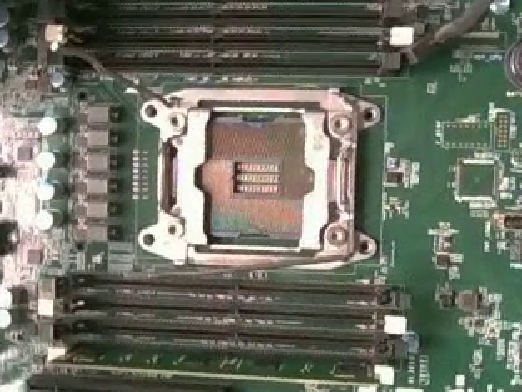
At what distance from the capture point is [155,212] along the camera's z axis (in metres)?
0.293

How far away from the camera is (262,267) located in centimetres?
28.1

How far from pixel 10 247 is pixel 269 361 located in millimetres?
128

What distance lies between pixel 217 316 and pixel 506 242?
0.127 m

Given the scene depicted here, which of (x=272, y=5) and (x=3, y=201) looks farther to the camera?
(x=3, y=201)

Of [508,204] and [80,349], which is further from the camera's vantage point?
[80,349]

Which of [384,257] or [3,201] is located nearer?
[384,257]

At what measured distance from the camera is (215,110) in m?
0.283

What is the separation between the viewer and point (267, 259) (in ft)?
0.930

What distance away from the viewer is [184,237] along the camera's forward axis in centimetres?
28.7

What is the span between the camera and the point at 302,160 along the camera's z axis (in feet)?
0.916

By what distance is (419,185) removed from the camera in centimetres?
27.5

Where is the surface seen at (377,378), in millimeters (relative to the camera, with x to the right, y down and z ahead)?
(48, 74, 264)

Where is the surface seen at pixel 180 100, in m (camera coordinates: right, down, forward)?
(-0.034, -0.041, 0.288)

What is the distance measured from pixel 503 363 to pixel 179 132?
16.9 centimetres

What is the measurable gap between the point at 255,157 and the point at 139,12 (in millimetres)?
81

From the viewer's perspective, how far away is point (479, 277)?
27.2 cm
